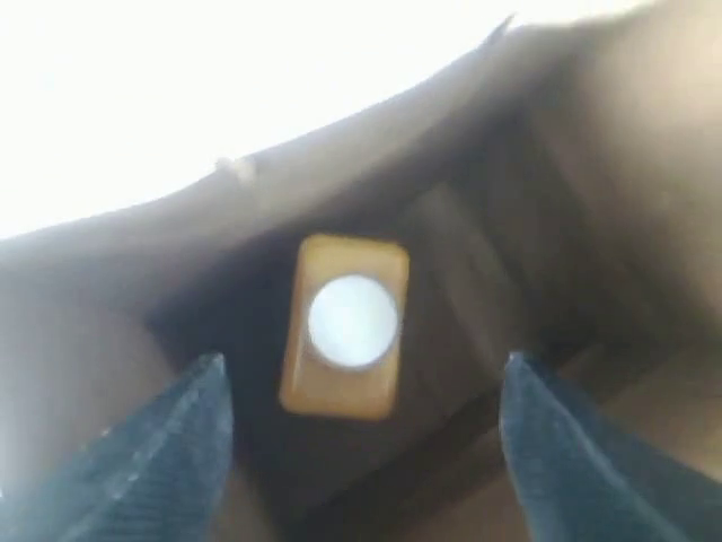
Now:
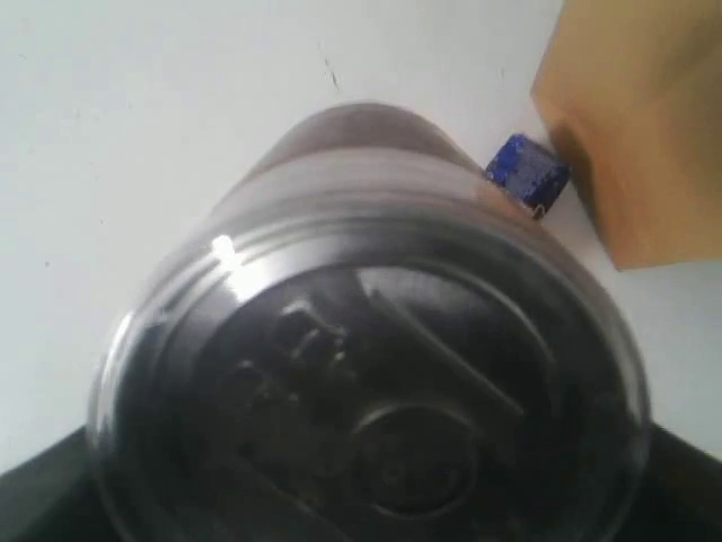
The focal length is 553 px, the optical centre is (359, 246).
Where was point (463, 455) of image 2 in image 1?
moved
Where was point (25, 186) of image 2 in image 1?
out of view
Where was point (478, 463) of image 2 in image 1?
moved
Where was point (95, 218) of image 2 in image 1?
out of view
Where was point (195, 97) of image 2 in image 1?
out of view
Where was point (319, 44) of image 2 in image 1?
out of view
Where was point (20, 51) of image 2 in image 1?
out of view
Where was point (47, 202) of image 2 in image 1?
out of view
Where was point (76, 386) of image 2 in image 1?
out of view
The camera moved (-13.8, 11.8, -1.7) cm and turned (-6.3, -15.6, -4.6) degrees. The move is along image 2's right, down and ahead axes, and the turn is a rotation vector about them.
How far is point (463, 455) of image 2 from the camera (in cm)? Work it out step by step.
In image 1: it moved, so can't triangulate
Estimated depth ≈ 7.0 cm
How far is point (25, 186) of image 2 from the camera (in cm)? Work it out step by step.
In image 1: out of view, so can't triangulate
Estimated depth ≈ 47.5 cm
